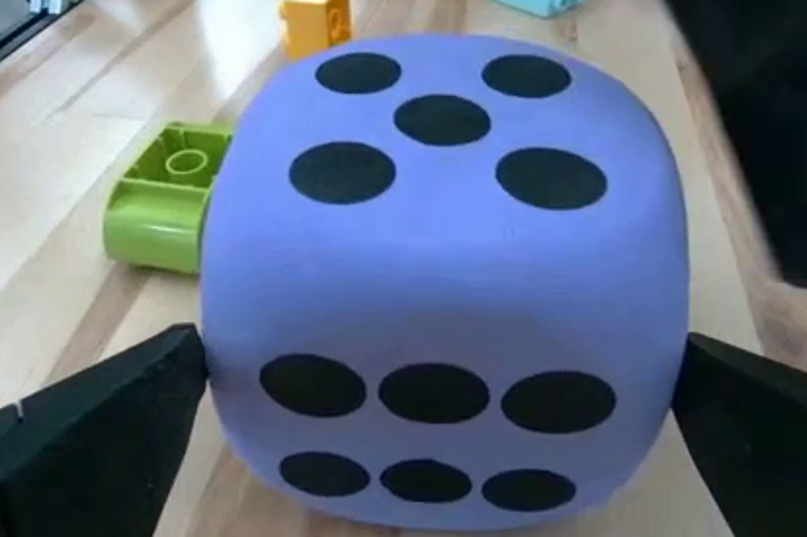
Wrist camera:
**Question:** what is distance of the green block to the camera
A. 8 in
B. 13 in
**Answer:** A.

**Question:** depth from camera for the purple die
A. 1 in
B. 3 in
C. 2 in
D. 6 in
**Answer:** B.

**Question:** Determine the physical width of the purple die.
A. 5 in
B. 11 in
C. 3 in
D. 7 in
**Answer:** C.

